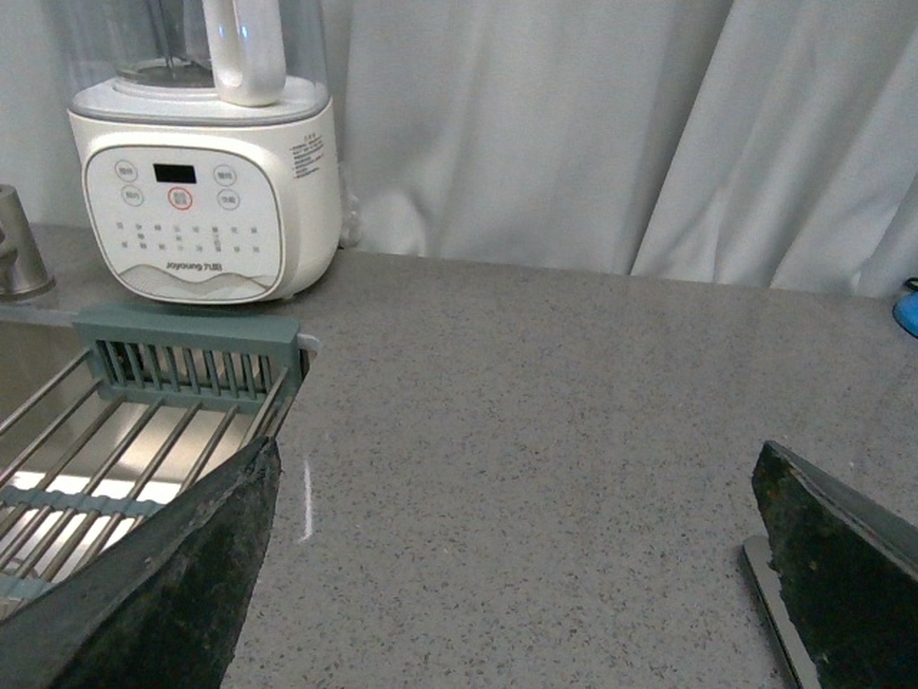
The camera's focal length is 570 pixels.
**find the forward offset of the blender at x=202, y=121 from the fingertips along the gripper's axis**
388 mm.

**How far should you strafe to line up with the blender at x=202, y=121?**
206 mm left.

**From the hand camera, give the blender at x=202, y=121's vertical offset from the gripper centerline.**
3 mm up.

